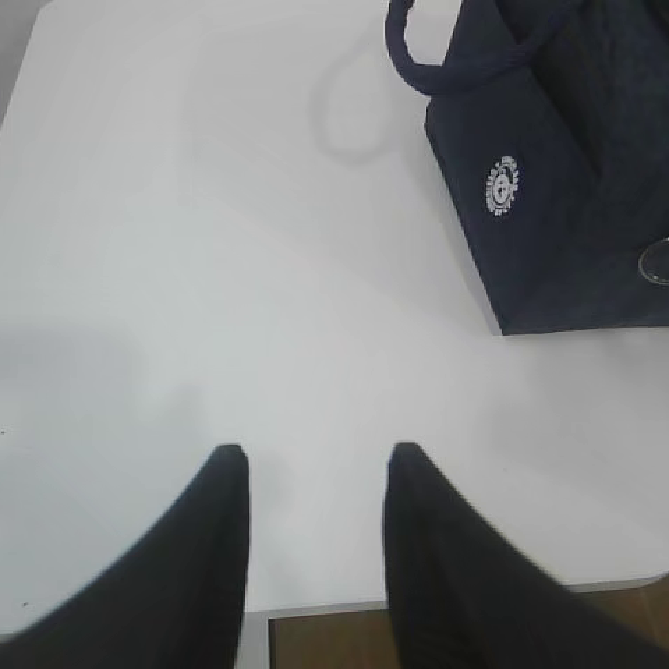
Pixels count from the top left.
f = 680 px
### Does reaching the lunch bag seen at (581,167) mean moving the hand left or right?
Right.

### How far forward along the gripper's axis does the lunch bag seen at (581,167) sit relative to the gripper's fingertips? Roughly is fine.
23 cm.

